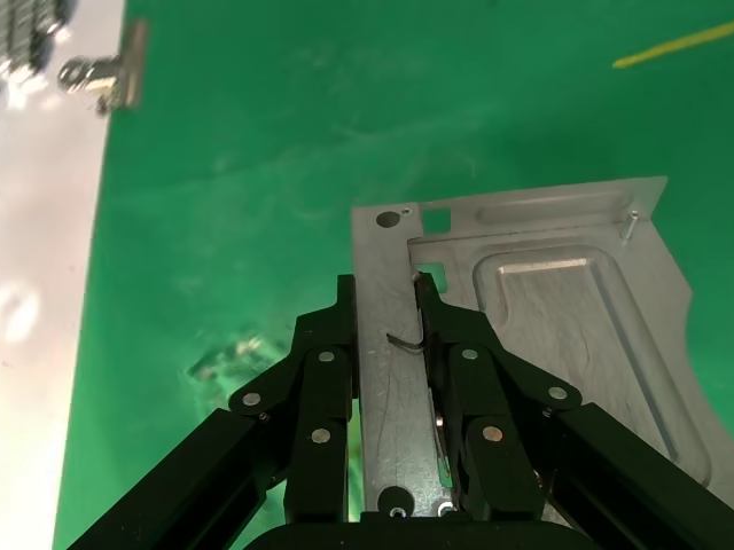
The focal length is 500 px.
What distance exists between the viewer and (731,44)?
0.22m

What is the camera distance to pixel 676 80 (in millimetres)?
224

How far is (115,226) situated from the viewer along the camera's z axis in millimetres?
294

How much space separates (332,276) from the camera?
243 mm

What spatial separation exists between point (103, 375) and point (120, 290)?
4.8 centimetres

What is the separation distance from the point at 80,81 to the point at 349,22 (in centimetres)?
19.1

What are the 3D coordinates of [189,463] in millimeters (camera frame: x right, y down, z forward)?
(-32, 35, 89)

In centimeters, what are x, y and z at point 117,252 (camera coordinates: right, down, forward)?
(-14.6, -1.3, 28.7)

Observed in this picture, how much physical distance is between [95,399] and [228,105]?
7.20 inches

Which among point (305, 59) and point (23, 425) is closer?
point (305, 59)

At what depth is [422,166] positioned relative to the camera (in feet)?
0.81

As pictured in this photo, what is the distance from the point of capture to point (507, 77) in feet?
0.82

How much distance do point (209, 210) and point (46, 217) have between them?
0.30 meters

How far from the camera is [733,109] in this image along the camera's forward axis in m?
0.21

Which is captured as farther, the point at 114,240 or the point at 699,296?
the point at 114,240

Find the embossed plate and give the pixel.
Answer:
(563, 332)

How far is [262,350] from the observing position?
241 mm

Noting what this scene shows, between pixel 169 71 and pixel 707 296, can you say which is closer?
pixel 707 296
